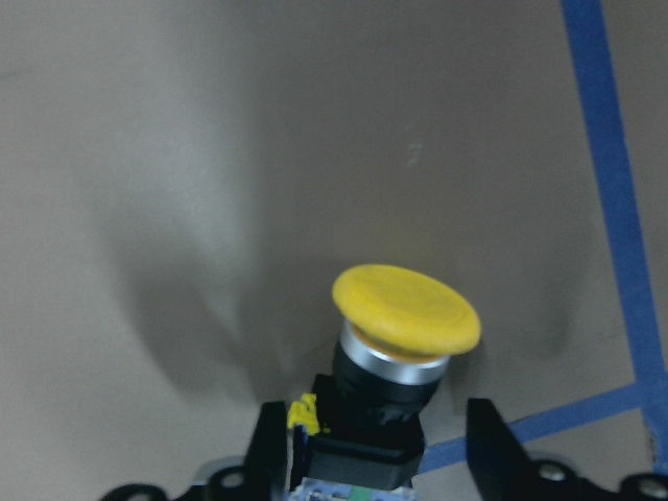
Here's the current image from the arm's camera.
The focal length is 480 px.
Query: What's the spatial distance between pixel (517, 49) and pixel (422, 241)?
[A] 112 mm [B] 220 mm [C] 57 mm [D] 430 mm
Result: C
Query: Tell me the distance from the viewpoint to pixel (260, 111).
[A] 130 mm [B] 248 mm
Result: A
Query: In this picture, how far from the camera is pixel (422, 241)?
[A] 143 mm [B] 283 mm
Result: A
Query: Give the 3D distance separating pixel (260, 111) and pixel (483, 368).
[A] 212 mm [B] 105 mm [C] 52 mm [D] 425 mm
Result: B
